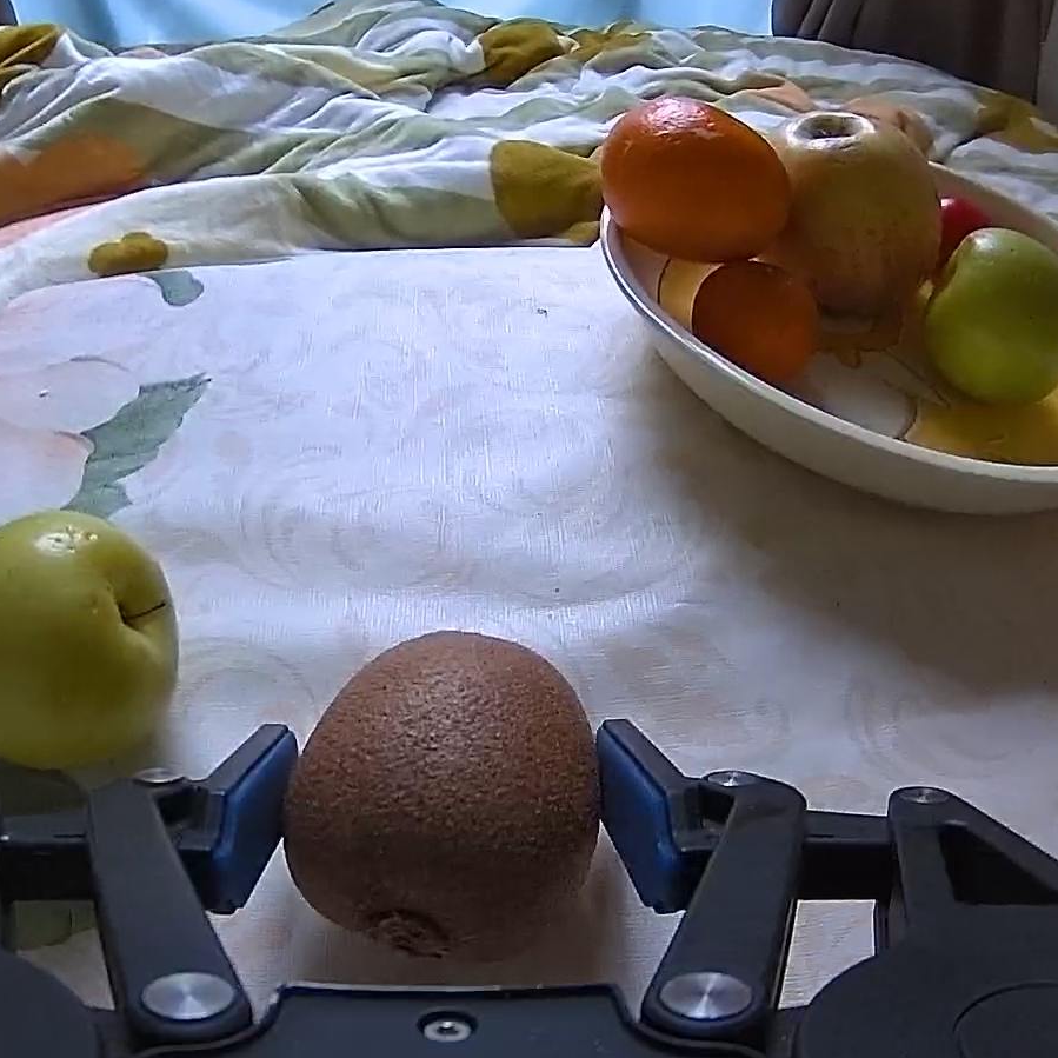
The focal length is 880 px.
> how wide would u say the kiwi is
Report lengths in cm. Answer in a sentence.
The kiwi has a width of 4.7 cm.
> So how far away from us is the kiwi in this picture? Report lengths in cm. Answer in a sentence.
The image puts the kiwi at a depth of 12.2 cm.
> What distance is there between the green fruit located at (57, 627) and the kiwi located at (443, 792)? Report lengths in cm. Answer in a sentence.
Going straight from the green fruit located at (57, 627) to the kiwi located at (443, 792) covers 8.1 cm.
